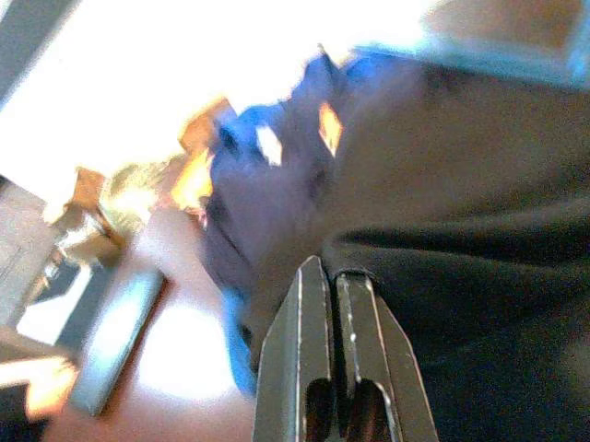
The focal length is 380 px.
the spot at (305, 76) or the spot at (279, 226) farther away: The spot at (305, 76).
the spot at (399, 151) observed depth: 6 inches.
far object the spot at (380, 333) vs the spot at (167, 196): The spot at (167, 196).
